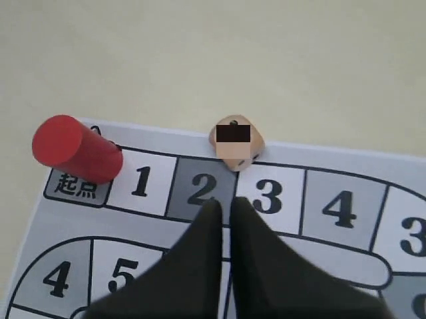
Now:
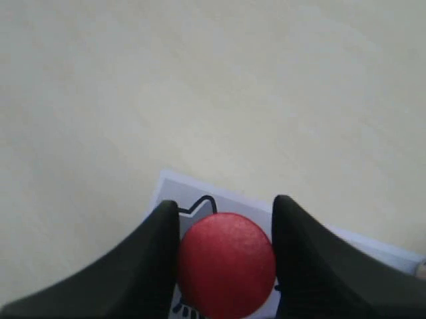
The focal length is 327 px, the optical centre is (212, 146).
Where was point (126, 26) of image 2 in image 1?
[36, 27]
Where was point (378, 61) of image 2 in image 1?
[199, 19]
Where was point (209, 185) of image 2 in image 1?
[95, 118]
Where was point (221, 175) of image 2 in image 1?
[102, 111]
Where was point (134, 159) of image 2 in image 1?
[46, 112]
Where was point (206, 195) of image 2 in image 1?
[94, 125]
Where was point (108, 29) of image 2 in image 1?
[24, 32]
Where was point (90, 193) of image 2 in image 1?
[21, 138]
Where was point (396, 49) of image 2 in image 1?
[210, 9]
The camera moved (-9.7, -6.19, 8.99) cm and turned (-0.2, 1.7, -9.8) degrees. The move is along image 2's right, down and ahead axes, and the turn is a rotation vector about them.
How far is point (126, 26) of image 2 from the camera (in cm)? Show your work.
In image 1: (36, 27)
Lens distortion: small
With the camera's turn undone = (36, 27) rotated by (0.2, -1.7, 9.8) degrees = (47, -6)
Shift in x = 47 - 126 = -79 px
Pixels from centre = 47 - 212 = -165 px
Depth = (focal length · move right - pixels from centre · move ahead) / shift = (327 · (-9.7) - (-165) · 8.99) / (-79) = (-3171.9 - (-1483.35)) / (-79) = -1688.55 / (-79) = 21.4 cm
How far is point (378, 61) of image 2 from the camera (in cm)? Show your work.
In image 1: (199, 19)
Lens distortion: small
With the camera's turn undone = (199, 19) rotated by (0.2, -1.7, 9.8) degrees = (211, 16)
Shift in x = 211 - 378 = -167 px
Pixels from centre = 211 - 212 = -1 px
Depth = (focal length · move right - pixels from centre · move ahead) / shift = (327 · (-9.7) - (-1) · 8.99) / (-167) = (-3171.9 - (-8.99)) / (-167) = -3162.91 / (-167) = 18.9 cm
